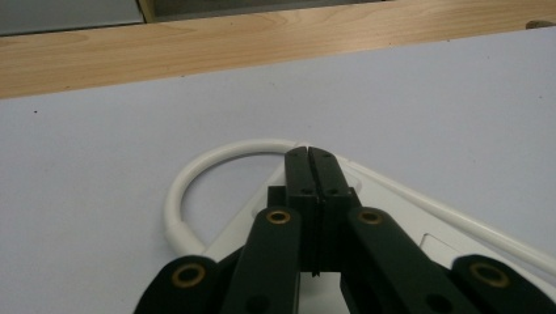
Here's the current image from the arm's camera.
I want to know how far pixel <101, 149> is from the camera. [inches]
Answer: Close to 5.8 inches.
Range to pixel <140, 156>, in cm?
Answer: I'd say 14.7 centimetres.
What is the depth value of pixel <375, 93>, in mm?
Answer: That's 184 millimetres.
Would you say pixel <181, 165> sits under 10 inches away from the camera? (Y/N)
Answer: Y
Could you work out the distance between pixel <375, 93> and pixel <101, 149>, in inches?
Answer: Best guess: 6.4 inches.
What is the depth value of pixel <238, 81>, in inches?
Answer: It's about 7.2 inches away.
